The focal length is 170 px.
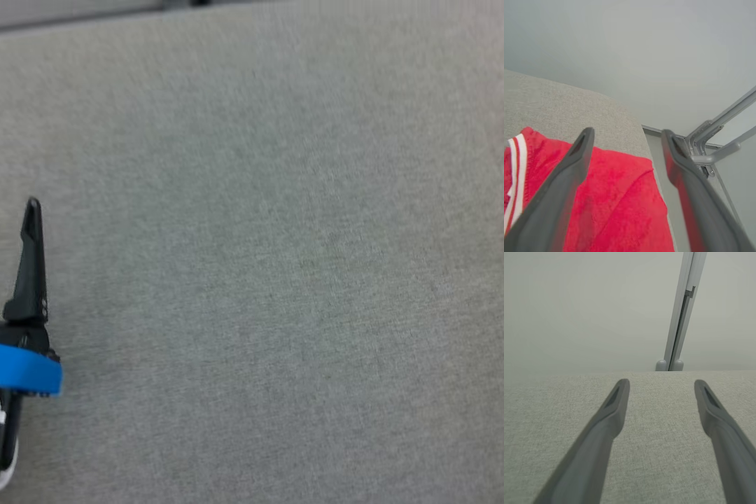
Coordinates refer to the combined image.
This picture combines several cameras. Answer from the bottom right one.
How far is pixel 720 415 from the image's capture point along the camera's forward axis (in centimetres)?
7.0

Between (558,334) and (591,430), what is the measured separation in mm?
527

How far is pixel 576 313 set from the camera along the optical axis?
0.514 metres

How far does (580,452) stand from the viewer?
0.066m

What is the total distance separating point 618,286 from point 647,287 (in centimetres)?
8.1

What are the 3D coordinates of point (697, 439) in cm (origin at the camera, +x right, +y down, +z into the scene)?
(7.7, 7.3, 18.9)

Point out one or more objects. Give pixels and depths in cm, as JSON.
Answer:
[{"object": "grey vertical post", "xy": [681, 322], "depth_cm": 56.2}]

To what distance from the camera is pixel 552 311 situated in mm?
506

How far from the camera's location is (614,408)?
84mm

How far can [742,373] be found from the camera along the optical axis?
34.6 cm

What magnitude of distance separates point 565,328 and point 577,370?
14.2 cm

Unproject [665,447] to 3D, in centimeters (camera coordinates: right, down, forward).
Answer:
(3.8, 7.5, 18.2)

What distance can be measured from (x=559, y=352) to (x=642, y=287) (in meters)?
0.317

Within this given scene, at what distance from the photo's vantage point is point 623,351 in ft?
1.936

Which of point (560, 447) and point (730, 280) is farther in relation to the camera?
point (730, 280)

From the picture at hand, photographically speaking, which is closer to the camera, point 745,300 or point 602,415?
point 602,415

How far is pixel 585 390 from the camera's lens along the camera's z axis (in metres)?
0.275

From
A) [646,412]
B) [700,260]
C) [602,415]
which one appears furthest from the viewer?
[700,260]
